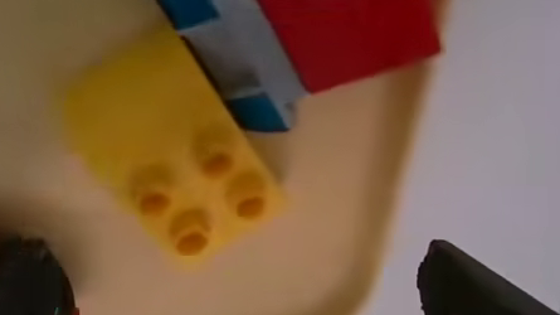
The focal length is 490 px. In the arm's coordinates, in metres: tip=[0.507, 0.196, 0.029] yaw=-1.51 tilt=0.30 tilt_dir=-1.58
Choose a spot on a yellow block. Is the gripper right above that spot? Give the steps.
Yellow block: at (151, 126)
Going straight down, the gripper lands at: (207, 197)
Gap right in the picture ≈ -0.011 m
Gap up in the picture ≈ 0.019 m
Picture right, in the arm's axes = (cos(yaw), sin(yaw)) = (cos(-1.51), sin(-1.51)) = (0.061, -0.998)
Picture up, in the arm's axes = (-sin(yaw), cos(yaw)) = (0.998, 0.061)
Move = gap right × picture right + gap up × picture up = -0.011 × (0.061, -0.998) + 0.019 × (0.998, 0.061) = (0.018, 0.012) m
Target = tip + move = (0.507, 0.196) + (0.018, 0.012) = (0.525, 0.208) m
Length of the move = √(0.018² + 0.012²) = 0.022 m
Lined up (within 0.02 m)? 0.022 ≥ 0.02, so no
